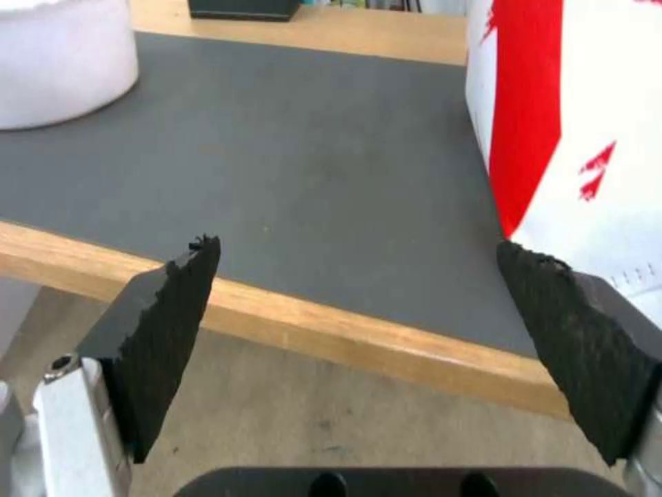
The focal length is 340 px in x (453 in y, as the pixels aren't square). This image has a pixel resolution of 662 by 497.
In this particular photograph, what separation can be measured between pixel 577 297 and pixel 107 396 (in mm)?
115

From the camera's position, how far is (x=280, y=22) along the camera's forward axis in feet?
2.152

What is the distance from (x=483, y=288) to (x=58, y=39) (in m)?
0.430

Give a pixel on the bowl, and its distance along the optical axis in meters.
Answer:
[62,62], 0.345 meters

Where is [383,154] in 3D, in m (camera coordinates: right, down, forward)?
(0.053, -0.073, 0.342)

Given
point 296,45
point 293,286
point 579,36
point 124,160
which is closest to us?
point 579,36

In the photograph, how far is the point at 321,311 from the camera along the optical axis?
225 millimetres

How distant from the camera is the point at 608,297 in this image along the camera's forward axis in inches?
3.40

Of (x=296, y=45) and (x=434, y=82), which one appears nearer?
(x=434, y=82)

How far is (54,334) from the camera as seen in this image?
3.759ft

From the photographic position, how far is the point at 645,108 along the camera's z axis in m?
0.150

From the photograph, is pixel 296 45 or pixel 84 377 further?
pixel 296 45

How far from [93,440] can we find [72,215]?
28.5 centimetres

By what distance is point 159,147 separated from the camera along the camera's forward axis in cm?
34.6

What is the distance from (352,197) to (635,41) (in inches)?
7.67

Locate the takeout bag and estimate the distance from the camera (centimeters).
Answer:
[572, 124], 17.0 centimeters

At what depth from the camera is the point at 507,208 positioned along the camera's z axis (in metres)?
0.228

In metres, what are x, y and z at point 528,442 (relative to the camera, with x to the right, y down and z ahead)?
(0.560, 0.409, 0.955)

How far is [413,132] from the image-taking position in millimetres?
374
